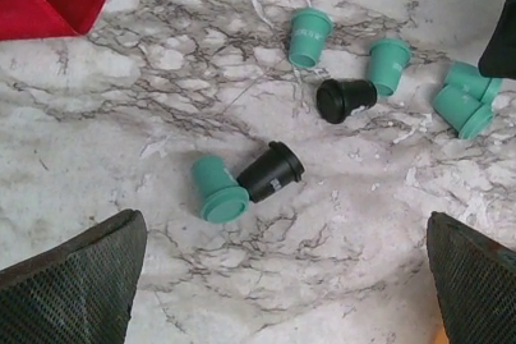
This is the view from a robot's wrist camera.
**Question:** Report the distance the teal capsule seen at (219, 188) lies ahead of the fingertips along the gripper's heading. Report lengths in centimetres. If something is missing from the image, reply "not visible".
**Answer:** 12.0 centimeters

